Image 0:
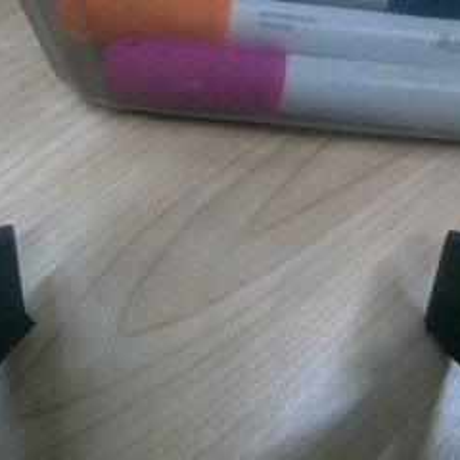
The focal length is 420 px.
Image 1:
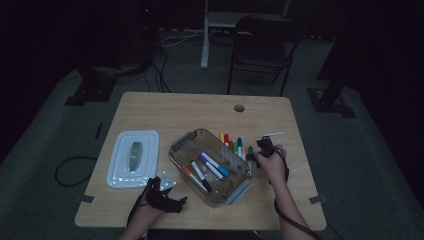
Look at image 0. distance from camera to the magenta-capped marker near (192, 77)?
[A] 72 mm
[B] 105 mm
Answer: [B] 105 mm
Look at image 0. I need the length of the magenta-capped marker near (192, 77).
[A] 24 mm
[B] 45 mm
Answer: [B] 45 mm
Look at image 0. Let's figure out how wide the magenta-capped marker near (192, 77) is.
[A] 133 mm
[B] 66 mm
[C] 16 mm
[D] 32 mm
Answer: [C] 16 mm
